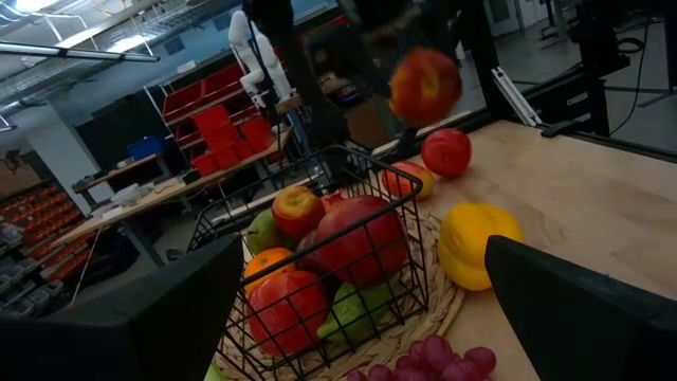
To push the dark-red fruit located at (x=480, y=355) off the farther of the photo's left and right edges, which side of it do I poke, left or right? Right.
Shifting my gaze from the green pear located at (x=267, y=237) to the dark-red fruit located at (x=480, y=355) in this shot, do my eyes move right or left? Right.
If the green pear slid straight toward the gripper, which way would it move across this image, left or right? Right.
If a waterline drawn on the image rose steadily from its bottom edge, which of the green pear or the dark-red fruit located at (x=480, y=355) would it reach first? The dark-red fruit.
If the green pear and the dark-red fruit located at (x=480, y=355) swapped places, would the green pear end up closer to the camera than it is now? Yes.
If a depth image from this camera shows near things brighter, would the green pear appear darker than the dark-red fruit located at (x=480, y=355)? Yes.
